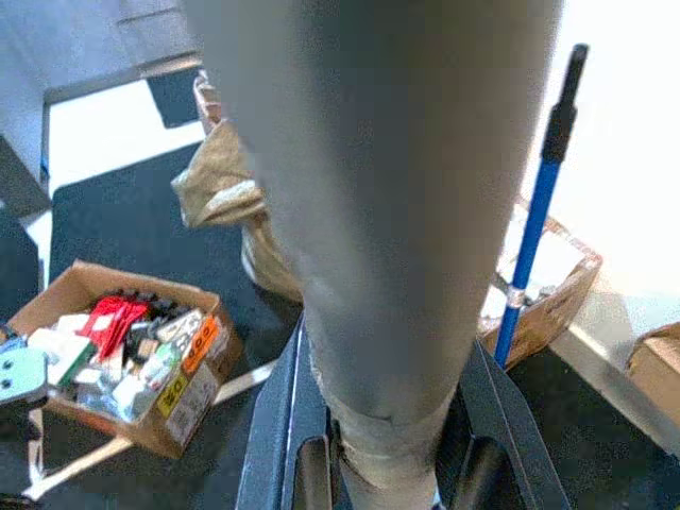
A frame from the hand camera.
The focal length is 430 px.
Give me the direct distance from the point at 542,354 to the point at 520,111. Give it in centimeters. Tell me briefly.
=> Measured point to point, the point at 542,354 and the point at 520,111 are 103.5 cm apart.
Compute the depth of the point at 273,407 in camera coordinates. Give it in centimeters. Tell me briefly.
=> The point at 273,407 has a depth from the camera of 7.1 cm.
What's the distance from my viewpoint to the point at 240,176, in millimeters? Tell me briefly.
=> Measured from the camera, the point at 240,176 is 889 mm away.
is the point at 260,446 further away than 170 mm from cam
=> no
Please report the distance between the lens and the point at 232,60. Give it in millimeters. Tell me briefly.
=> Looking through the camera, the point at 232,60 is about 45 mm away.
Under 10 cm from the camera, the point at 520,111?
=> yes
